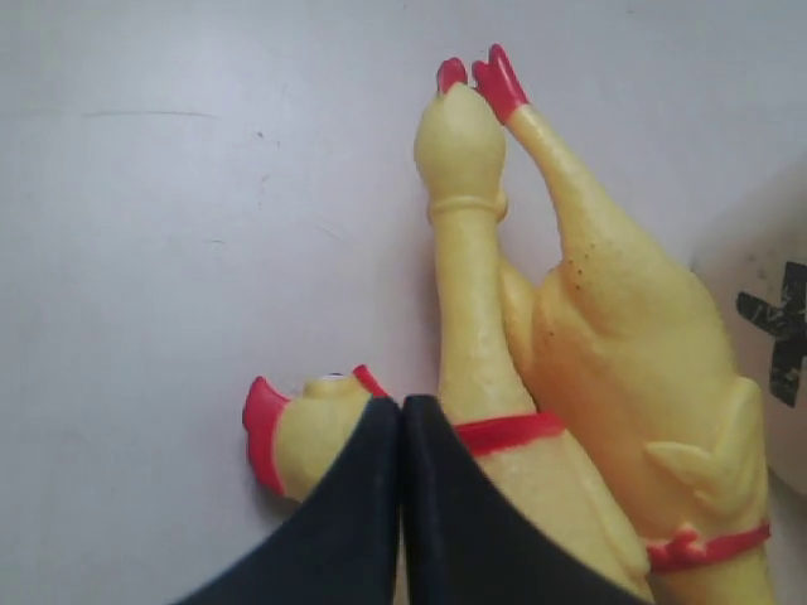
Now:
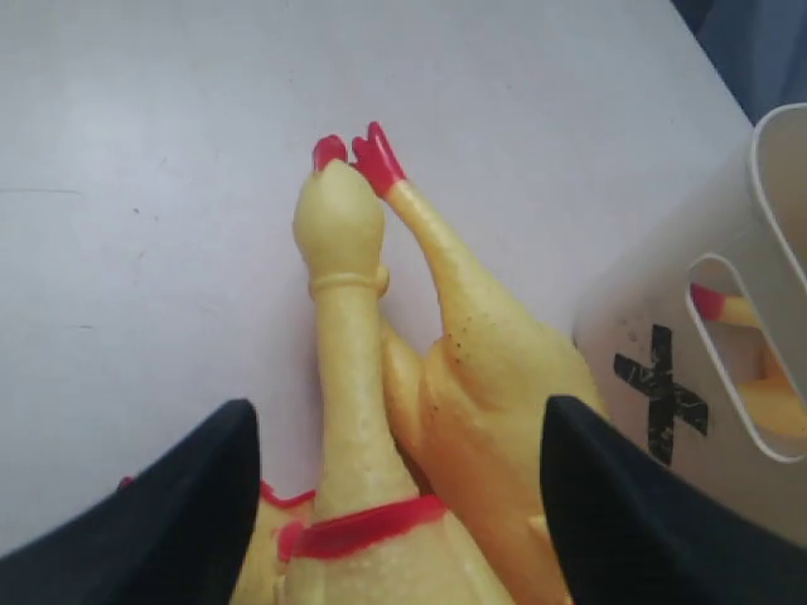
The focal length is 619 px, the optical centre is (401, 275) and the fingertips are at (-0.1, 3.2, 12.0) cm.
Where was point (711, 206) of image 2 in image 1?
out of view
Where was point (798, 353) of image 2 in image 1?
out of view
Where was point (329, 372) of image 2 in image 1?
[448, 291]
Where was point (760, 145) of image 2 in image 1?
out of view
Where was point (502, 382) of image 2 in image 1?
[624, 310]
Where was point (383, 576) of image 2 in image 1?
[504, 481]
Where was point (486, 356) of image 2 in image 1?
[608, 283]
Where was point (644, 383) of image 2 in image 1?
[771, 323]
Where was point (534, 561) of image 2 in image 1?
[649, 485]
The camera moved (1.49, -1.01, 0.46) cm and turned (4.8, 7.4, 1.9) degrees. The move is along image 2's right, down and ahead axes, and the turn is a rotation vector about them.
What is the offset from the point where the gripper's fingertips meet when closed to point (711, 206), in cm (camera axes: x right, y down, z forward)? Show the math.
Same point in image 1: out of view, so can't triangulate
Estimated depth ≈ 25.0 cm
Right of the camera = (x − centre x) × depth ÷ focal length = (711 − 401) × 25.0 ÷ 619 = 12.5 cm
Down from the camera = (y − centre y) × depth ÷ focal length = (206 − 275) × 25.0 ÷ 619 = -2.8 cm
From the fingertips = (right, down, depth) − fingertips = (12.5, -2.8, 25.0) − (-0.1, 3.2, 12.0) = (12.6, -6.0, 13.0) cm
Would the fingertips close on that exact spot? no
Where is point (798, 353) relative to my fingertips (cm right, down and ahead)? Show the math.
Same point in image 1: out of view, so can't triangulate
Estimated depth ≈ 21.6 cm
Right of the camera ≈ 13.7 cm
Down from the camera ≈ 2.7 cm
From the fingertips = (right, down, depth) − fingertips = (13.7, 2.7, 21.6) − (-0.1, 3.2, 12.0) = (13.8, -0.5, 9.6) cm
Would the fingertips close on that exact spot? no
